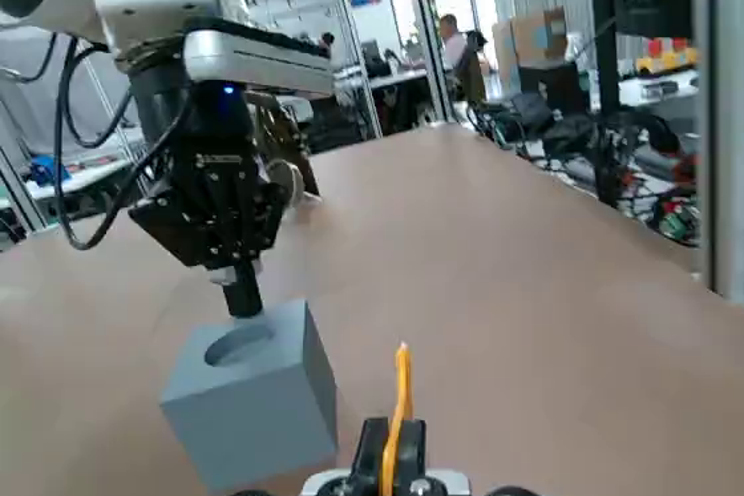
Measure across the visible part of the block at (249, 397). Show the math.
Physical size ≈ 11.2 cm
Opposite edges: (227, 323), (273, 477)
Size in pixels = √((273 - 227)² + (477 - 323)²) = 161 px
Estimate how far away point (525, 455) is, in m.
0.313
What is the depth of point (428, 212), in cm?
76.5
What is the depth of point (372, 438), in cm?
13.5
